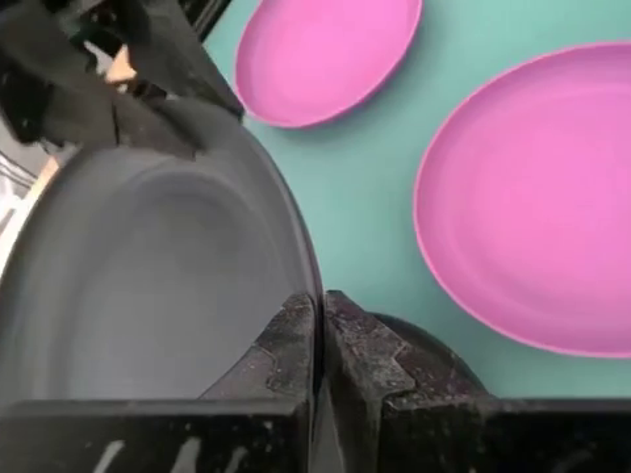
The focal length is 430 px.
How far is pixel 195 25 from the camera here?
51.4 centimetres

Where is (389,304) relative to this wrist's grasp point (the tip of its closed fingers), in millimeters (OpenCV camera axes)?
(52, 29, 207)

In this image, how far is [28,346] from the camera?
6.75 inches

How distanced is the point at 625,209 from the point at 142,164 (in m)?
0.27

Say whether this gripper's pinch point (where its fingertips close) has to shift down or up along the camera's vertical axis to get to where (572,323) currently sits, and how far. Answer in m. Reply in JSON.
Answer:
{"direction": "down", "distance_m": 0.030}

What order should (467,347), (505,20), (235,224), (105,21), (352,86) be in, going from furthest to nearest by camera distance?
(352,86)
(505,20)
(467,347)
(105,21)
(235,224)

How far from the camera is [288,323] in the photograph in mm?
84

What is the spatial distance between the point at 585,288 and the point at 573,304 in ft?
0.04

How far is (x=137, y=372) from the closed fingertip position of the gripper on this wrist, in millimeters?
88

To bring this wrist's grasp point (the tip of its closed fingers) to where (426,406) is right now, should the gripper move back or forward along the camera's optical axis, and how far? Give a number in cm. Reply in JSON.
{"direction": "back", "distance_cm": 6.0}

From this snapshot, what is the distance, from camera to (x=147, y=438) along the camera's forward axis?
3.4cm

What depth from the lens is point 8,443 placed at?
3.4 centimetres

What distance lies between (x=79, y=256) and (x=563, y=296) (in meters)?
0.27

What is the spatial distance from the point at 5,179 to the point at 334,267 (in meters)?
1.27

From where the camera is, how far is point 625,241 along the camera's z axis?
258 millimetres

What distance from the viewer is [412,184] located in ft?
1.09

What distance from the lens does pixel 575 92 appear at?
0.29 m

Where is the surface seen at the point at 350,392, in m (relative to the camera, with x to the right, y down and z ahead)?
(0.006, 0.028, 0.076)

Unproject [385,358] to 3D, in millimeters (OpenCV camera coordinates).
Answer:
(11, 20, 70)

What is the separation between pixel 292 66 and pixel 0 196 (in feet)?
3.89

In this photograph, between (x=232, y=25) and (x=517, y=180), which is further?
(x=232, y=25)

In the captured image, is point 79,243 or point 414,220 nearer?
point 79,243

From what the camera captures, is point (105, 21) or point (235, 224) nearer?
point (235, 224)

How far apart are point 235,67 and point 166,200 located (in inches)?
12.22

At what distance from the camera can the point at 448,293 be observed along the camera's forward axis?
275 millimetres

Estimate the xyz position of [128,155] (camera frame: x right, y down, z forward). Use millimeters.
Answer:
(-77, -33, 169)

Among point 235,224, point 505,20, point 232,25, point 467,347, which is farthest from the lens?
point 232,25
